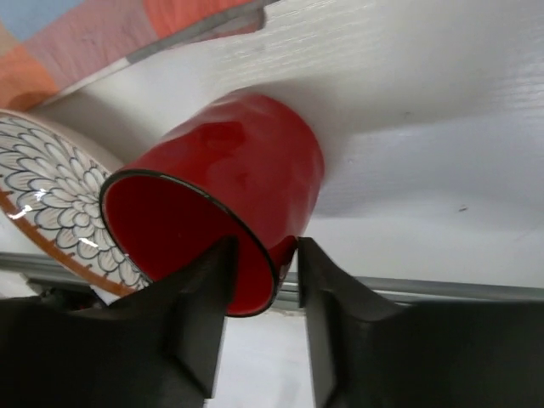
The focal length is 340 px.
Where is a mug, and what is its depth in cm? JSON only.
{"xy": [239, 170], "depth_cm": 12.4}
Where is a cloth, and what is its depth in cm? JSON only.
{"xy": [59, 44], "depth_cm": 19.7}
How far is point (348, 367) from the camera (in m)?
0.06
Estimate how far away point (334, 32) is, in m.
0.14
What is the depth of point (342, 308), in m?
0.07
